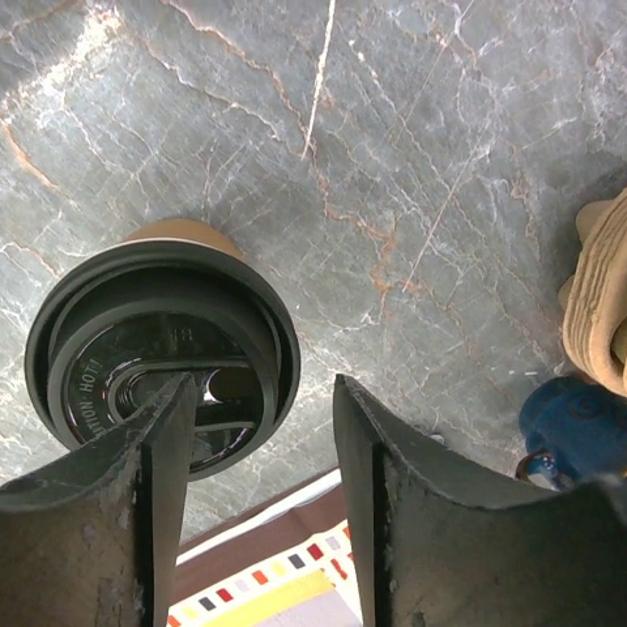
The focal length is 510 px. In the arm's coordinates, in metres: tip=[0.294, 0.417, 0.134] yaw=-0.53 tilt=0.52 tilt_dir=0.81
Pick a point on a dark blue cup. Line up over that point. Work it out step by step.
Dark blue cup: at (584, 431)
Where the gripper would land: (260, 372)
Offset right in the image: about 0.177 m
Offset up in the image: about -0.079 m
Image right, in the arm's axes = (cos(yaw), sin(yaw)) = (cos(-0.53), sin(-0.53)) = (0.863, -0.506)
Image up, in the arm's axes = (-sin(yaw), cos(yaw)) = (0.506, 0.863)
Move = offset right * image right + offset up * image up = 0.177 * (0.863, -0.506) + (-0.079) * (0.506, 0.863) = (0.113, -0.158) m
Target = tip + move = (0.294, 0.417) + (0.113, -0.158) = (0.407, 0.259) m
Distance to move = sqrt(0.113^2 + (-0.158)^2) = 0.194 m
Lined up before the move (within 0.02 m)? 0.194 >= 0.02, so no
